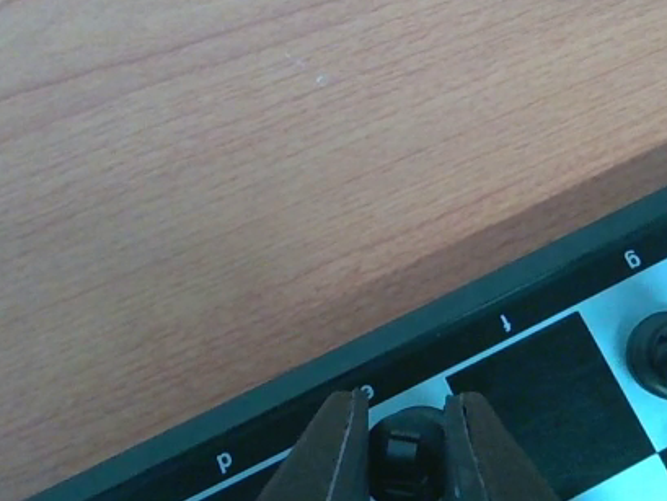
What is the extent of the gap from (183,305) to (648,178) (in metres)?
0.119

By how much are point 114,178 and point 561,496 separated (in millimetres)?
129

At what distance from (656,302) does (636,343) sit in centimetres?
1.1

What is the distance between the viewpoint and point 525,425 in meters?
0.128

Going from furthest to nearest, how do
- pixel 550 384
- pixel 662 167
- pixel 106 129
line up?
1. pixel 106 129
2. pixel 662 167
3. pixel 550 384

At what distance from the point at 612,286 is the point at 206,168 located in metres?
0.103

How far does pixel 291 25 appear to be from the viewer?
17.3 centimetres

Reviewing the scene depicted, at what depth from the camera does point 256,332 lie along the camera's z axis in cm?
15.6

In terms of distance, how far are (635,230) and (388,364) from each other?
0.199 ft

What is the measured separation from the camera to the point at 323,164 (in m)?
0.163

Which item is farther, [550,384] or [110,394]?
[110,394]

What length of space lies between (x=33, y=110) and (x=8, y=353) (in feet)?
0.209

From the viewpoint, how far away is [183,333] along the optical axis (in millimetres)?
159

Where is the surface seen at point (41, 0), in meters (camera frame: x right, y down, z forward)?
(-0.083, -0.071, 0.184)

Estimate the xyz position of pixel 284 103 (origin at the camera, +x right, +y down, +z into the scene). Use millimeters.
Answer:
(-13, -39, 168)

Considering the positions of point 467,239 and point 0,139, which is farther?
point 0,139

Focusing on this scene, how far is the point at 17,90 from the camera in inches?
7.05

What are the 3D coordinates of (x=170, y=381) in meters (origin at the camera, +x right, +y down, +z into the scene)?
(-0.038, 0.030, 0.157)

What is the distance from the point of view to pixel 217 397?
15.5 centimetres

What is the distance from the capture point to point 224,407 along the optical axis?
5.45 inches

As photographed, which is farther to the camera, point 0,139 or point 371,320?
point 0,139

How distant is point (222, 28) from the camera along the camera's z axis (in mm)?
175

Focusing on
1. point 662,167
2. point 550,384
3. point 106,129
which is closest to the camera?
point 550,384
